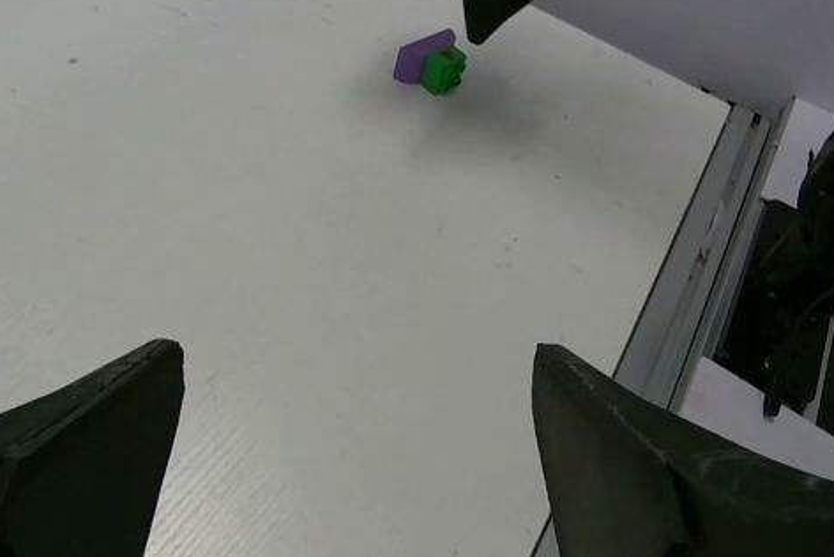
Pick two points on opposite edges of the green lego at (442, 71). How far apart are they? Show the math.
Real size: about 4.2 cm
Edge pixels: (435, 95), (450, 48)
Size in pixels = sqrt((450 - 435)^2 + (95 - 48)^2) = 49 px
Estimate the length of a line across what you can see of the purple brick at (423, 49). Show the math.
Real size: about 5.9 cm
Edge pixels: (396, 79), (443, 30)
Size in pixels = sqrt((443 - 396)^2 + (79 - 30)^2) = 68 px
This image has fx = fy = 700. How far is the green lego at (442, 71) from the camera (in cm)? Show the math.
Depth = focal length * real size / size in pixels = 700 * 4.2 / 49 = 60.0 cm
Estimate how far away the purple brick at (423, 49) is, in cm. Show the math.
Depth = focal length * real size / size in pixels = 700 * 5.9 / 68 = 60.7 cm
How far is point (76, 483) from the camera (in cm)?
10.0
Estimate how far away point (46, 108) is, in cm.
52.2
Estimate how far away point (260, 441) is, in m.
0.399
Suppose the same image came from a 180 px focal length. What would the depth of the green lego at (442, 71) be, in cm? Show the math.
Depth = focal length * real size / size in pixels = 180 * 4.2 / 49 = 15.4 cm
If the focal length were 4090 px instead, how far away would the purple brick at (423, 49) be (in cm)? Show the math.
Depth = focal length * real size / size in pixels = 4090 * 5.9 / 68 = 354.9 cm
